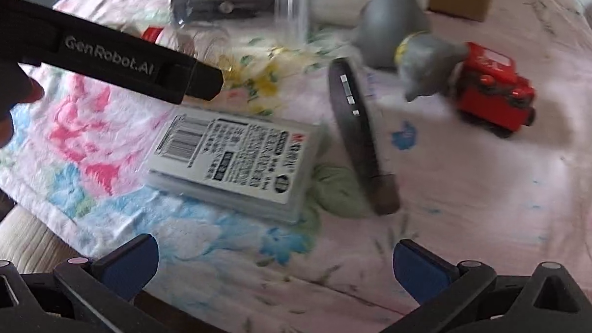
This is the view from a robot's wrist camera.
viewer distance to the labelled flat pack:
18.1 centimeters.
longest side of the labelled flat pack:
8.4 centimeters.
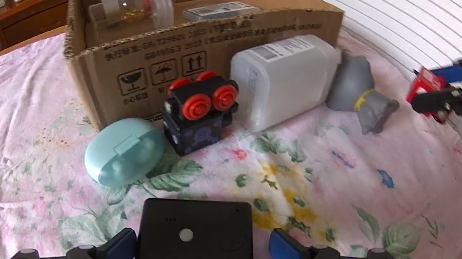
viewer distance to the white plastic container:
17.2 centimeters.
